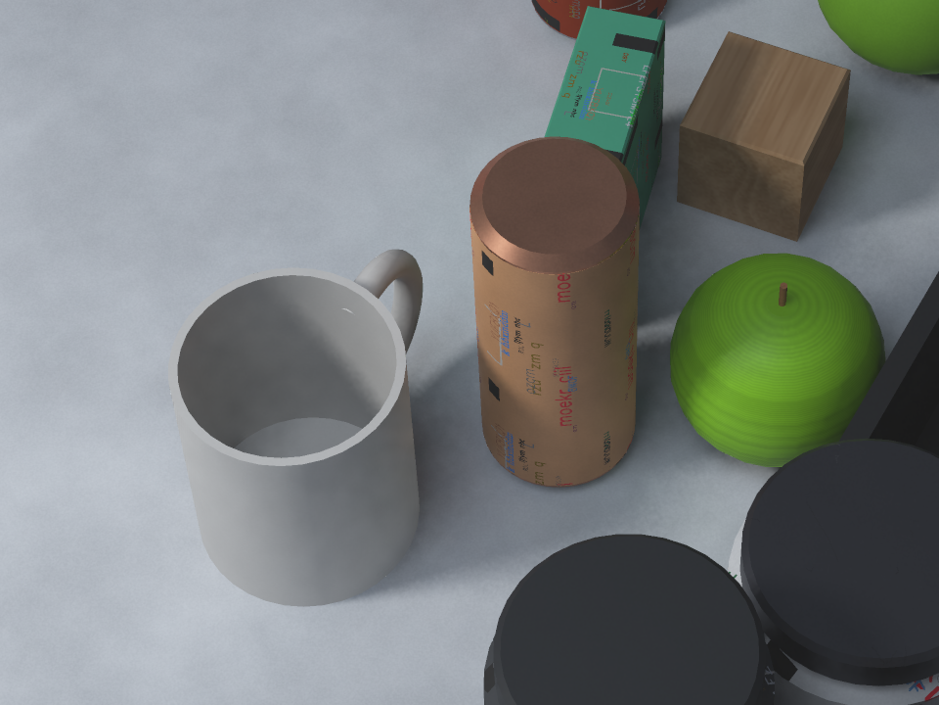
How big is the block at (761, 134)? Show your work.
True span ≈ 6.4 cm
Edges: (733, 219), (789, 51)
Apparent span = sqrt((789 - 733)^2 + (219 - 51)^2) = 177 px
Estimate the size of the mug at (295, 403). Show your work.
True span ≈ 11.6 cm
Edges: (295, 268), (295, 605)
Apparent span = 605 - 268 = 337 px
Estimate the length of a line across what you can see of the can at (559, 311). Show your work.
True span ≈ 5.2 cm
Edges: (475, 311), (637, 311)
Apparent span = 637 - 475 = 162 px
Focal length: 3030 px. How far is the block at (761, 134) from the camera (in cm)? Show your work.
Distance from the camera = focal length * true span / apparent span = 3030 * 6.4 / 177 = 109.6 cm
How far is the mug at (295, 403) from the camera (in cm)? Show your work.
Distance from the camera = focal length * true span / apparent span = 3030 * 11.6 / 337 = 104.3 cm
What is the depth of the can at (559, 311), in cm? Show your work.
Distance from the camera = focal length * true span / apparent span = 3030 * 5.2 / 162 = 97.3 cm
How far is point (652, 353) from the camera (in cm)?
107.0
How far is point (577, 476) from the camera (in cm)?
103.1
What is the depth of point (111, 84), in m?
1.147
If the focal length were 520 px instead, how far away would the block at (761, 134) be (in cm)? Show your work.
Distance from the camera = focal length * true span / apparent span = 520 * 6.4 / 177 = 18.8 cm
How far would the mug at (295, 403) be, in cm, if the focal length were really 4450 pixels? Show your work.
Distance from the camera = focal length * true span / apparent span = 4450 * 11.6 / 337 = 153.2 cm
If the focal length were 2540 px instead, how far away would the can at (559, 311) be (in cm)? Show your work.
Distance from the camera = focal length * true span / apparent span = 2540 * 5.2 / 162 = 81.5 cm
